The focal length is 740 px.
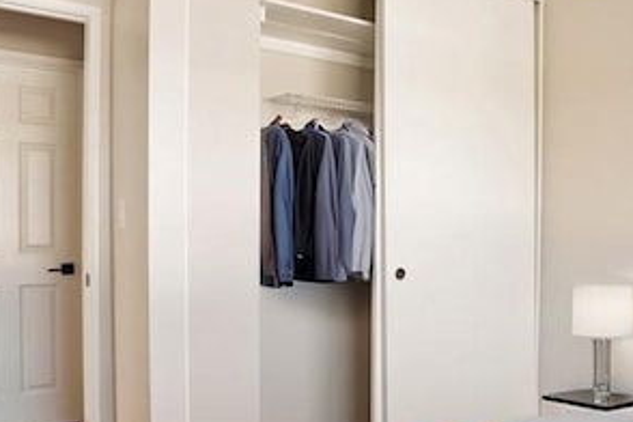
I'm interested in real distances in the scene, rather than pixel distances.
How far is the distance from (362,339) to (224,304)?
1.15 m

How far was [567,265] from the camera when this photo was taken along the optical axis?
3731 millimetres

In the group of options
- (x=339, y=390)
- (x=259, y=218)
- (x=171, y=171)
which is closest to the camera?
(x=171, y=171)

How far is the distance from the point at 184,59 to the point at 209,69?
349mm

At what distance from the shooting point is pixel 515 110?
384cm

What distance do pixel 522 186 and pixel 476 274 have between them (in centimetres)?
56

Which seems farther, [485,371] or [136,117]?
[485,371]

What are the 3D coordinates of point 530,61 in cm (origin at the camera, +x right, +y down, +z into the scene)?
(117, -81, 391)

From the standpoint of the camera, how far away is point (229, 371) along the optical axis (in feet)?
10.8

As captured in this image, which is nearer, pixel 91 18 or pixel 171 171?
pixel 171 171

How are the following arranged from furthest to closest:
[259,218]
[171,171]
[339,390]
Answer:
1. [339,390]
2. [259,218]
3. [171,171]

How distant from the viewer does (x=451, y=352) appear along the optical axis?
142 inches

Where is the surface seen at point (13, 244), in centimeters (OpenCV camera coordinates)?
(-167, 19, 450)

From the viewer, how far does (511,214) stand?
3.82m

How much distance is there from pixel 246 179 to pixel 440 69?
1.10m

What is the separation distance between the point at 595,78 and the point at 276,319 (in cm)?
205

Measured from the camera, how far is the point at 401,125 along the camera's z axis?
3494 mm

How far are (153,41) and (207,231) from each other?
82cm

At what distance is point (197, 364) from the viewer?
3.23m

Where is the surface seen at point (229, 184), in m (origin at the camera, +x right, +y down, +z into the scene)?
(-0.36, -0.11, 3.31)

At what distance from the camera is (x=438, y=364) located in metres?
3.57

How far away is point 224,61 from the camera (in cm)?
330
